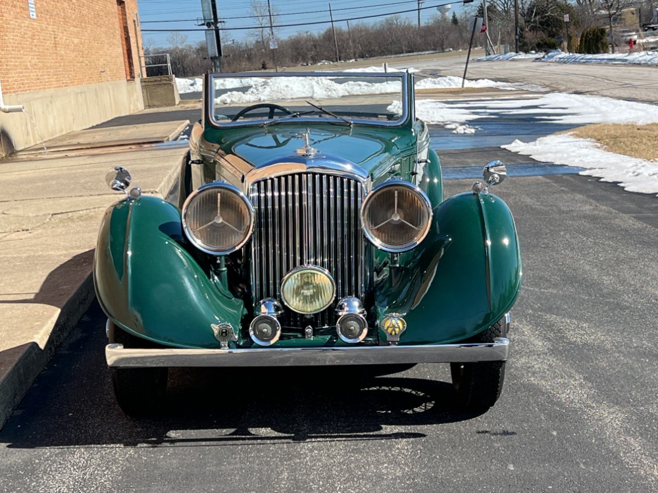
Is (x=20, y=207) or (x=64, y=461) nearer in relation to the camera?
(x=64, y=461)

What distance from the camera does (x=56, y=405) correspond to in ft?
12.7

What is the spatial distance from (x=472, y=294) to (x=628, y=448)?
0.94 m

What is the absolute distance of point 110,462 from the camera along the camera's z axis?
3285 millimetres

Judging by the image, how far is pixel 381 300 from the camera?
372cm

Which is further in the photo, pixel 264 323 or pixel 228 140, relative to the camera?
pixel 228 140

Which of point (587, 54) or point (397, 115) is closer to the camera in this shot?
point (397, 115)

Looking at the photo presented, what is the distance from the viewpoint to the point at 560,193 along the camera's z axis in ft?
29.2

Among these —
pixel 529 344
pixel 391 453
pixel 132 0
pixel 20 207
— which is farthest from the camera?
pixel 132 0

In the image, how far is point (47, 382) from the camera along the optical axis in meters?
4.19

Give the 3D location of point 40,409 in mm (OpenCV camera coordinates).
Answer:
(-1492, 842, 3842)

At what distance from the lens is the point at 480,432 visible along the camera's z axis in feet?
11.3

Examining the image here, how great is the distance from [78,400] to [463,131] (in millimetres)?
13204

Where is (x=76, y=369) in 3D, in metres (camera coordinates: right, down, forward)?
(-1.48, 0.72, 4.36)

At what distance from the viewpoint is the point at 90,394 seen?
4004 mm

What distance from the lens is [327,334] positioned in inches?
139

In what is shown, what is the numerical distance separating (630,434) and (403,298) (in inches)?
46.9

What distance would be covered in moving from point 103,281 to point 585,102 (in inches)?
765

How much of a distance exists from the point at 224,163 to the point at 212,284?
91 cm

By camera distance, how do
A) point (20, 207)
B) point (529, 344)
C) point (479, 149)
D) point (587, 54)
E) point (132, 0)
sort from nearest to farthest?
point (529, 344)
point (20, 207)
point (479, 149)
point (132, 0)
point (587, 54)

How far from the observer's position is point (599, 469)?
10.1 feet

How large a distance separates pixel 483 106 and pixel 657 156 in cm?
1144

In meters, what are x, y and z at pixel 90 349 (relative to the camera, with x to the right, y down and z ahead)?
(-1.51, 0.65, 4.70)
